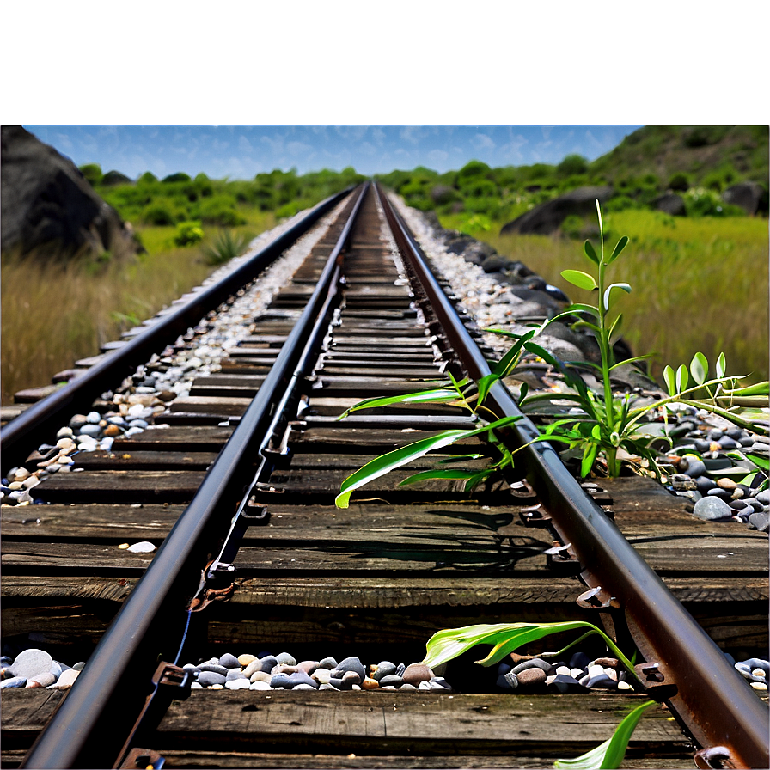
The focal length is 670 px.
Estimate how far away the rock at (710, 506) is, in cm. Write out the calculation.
Opposite edges: (693, 510), (731, 510)
True span ≈ 13.7 cm
Apparent span = 731 - 693 = 38 px
Distance = focal length · true span / apparent span = 670 · 13.7 / 38 = 241.6 cm
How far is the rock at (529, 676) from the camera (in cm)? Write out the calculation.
Opposite edges: (516, 677), (546, 677)
True span ≈ 7.0 cm
Apparent span = 546 - 516 = 30 px
Distance = focal length · true span / apparent span = 670 · 7.0 / 30 = 156.3 cm
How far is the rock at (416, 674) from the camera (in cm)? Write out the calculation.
Opposite edges: (402, 675), (434, 675)
True span ≈ 7.5 cm
Apparent span = 434 - 402 = 32 px
Distance = focal length · true span / apparent span = 670 · 7.5 / 32 = 157.0 cm
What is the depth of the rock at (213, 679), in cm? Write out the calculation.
Opposite edges: (198, 680), (225, 676)
True span ≈ 6.2 cm
Apparent span = √((225 - 198)² + (680 - 676)²) = 27 px
Distance = focal length · true span / apparent span = 670 · 6.2 / 27 = 153.9 cm
